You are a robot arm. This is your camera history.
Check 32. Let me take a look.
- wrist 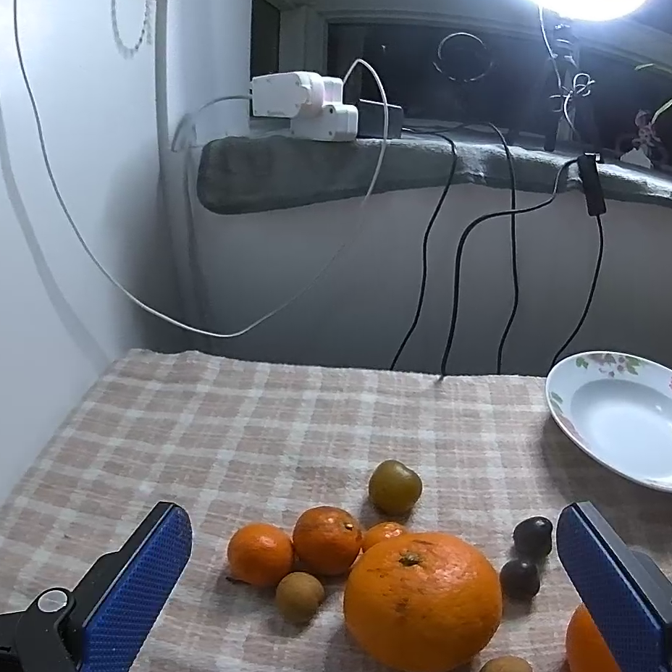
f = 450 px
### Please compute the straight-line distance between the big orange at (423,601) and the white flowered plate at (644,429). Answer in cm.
About 27.2 centimeters apart.

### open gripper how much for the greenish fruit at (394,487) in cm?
Best guess: 3.2 centimeters.

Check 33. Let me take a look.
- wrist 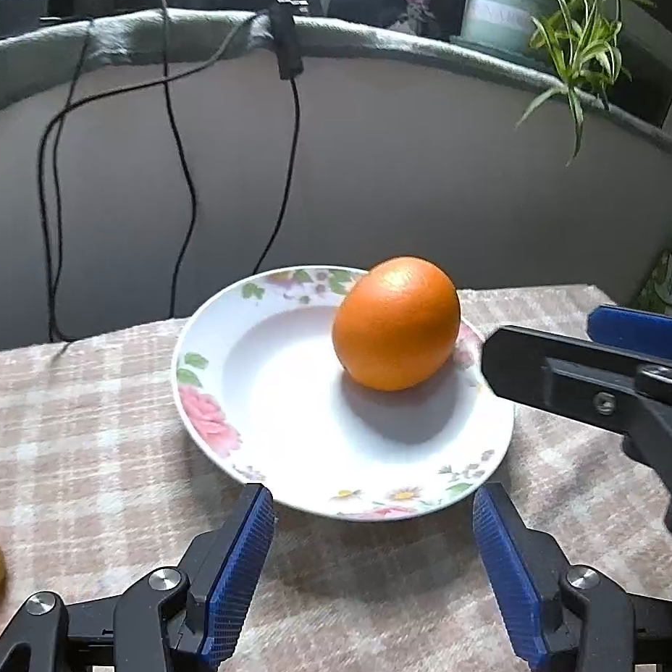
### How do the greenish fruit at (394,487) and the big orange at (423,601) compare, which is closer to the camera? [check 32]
The big orange is nearer.

